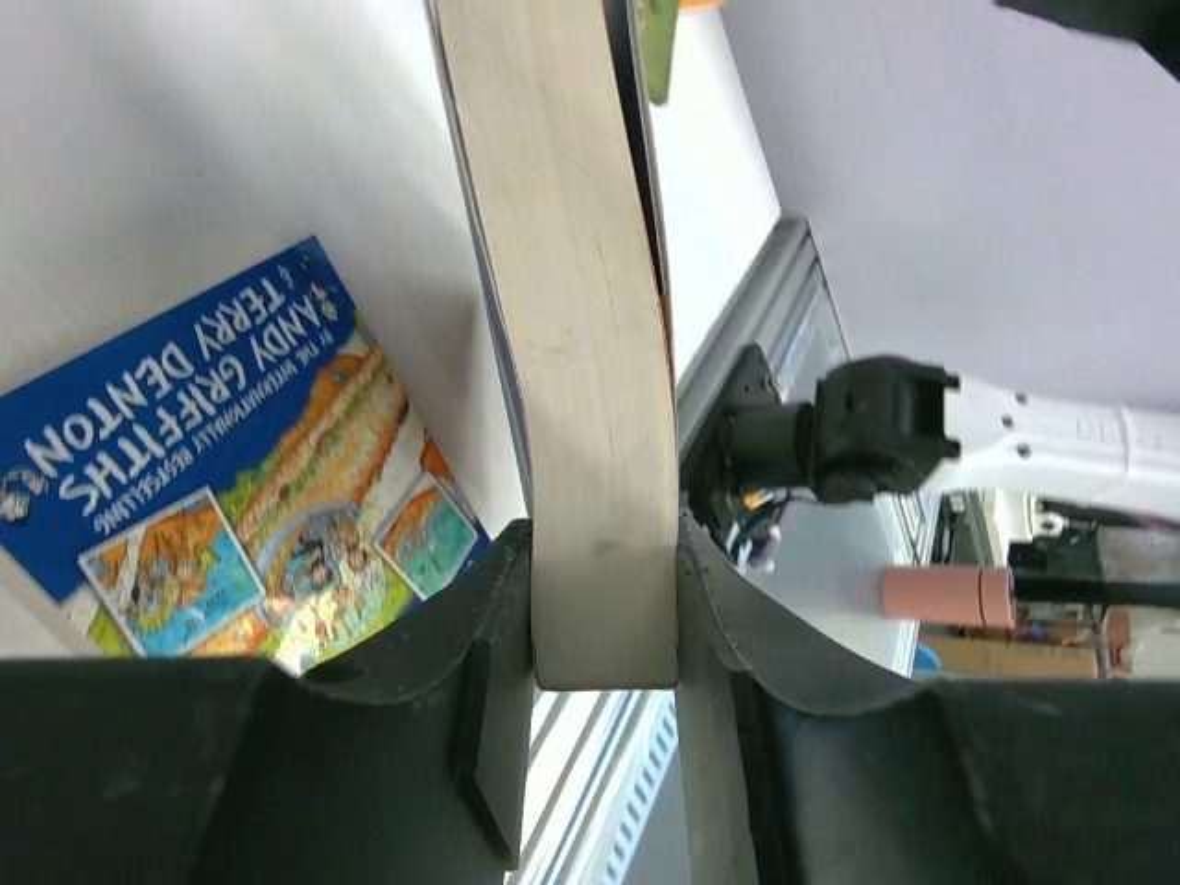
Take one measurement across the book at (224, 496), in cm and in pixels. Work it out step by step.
Real size ≈ 12.9 cm
Opposite edges: (43, 590), (408, 401)
Size in pixels = √((408 − 43)² + (590 − 401)²) = 411 px
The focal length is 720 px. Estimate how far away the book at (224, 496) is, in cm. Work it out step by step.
Depth = focal length × real size ÷ size in pixels = 720 × 12.9 ÷ 411 = 22.6 cm
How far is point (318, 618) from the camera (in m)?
0.238
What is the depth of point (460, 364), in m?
0.329
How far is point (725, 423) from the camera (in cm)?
51.8
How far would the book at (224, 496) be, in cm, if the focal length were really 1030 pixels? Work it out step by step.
Depth = focal length × real size ÷ size in pixels = 1030 × 12.9 ÷ 411 = 32.3 cm
